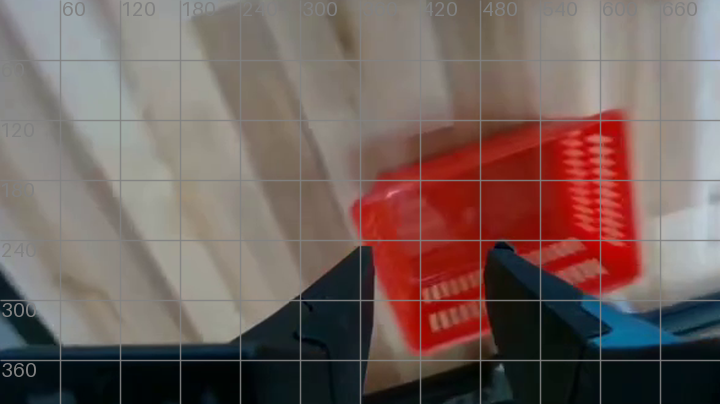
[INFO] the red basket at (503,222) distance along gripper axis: 6.4 in.
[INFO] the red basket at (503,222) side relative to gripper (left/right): Right.
